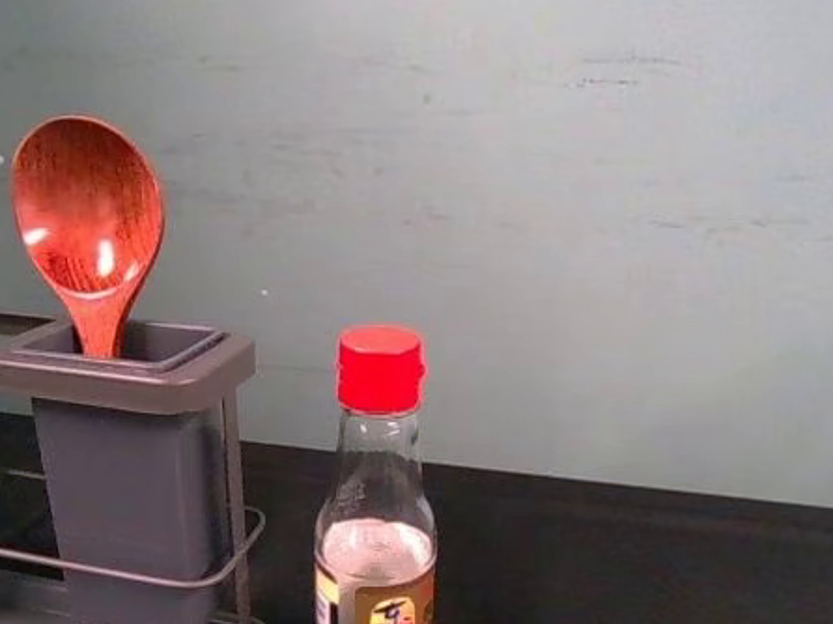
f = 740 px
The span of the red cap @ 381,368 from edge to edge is 2.8 cm.
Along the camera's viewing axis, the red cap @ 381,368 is 23.7 cm out.
